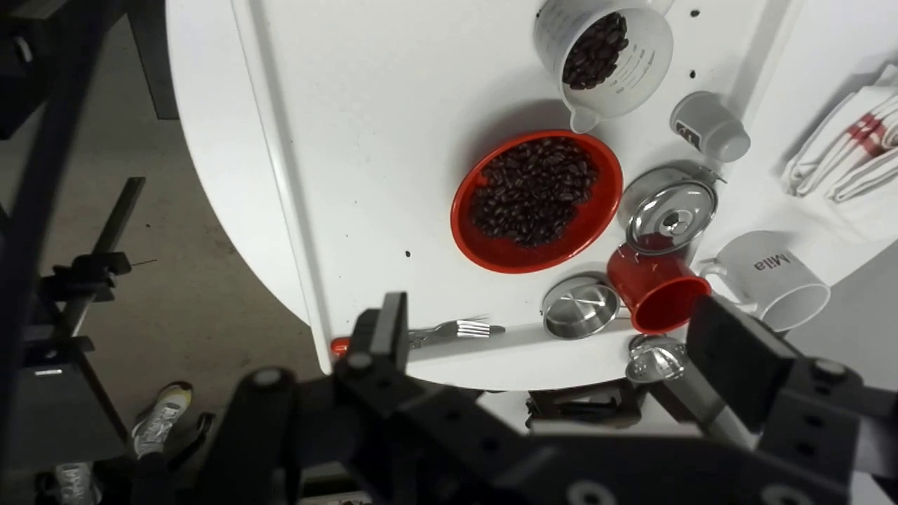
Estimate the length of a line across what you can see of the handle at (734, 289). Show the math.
Physical size ≈ 7.5 cm
Endpoints: (706, 265), (756, 308)
Apparent size = √((756 − 706)² + (308 − 265)²) = 66 px
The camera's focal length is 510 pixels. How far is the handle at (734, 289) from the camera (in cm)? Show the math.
Distance = focal length × physical size ÷ apparent size = 510 × 7.5 ÷ 66 = 58.0 cm
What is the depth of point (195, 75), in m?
0.40
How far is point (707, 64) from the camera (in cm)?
46.8
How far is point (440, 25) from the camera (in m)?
0.41
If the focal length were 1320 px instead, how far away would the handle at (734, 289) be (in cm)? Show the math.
Distance = focal length × physical size ÷ apparent size = 1320 × 7.5 ÷ 66 = 150.0 cm
